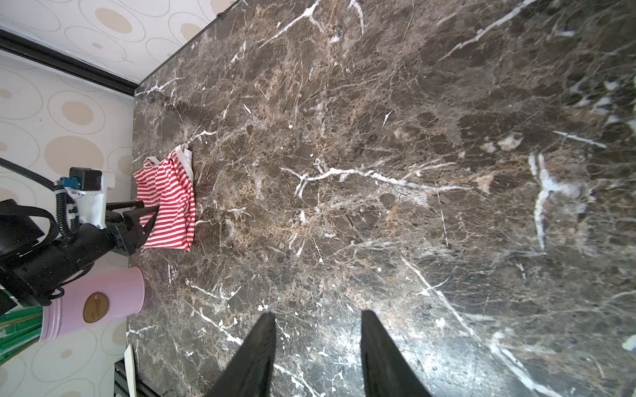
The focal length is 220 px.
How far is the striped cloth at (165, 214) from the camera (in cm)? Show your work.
Physical span ≈ 16.8 cm
Endpoints: (162, 161), (168, 247)
Span in the image = √((168 - 162)² + (247 - 161)²) = 86 px
Distance from the camera = focal length × physical span / span in the image = 220 × 16.8 / 86 = 43.0 cm
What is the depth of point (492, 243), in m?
0.190
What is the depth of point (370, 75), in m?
0.256
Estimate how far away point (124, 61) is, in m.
0.579
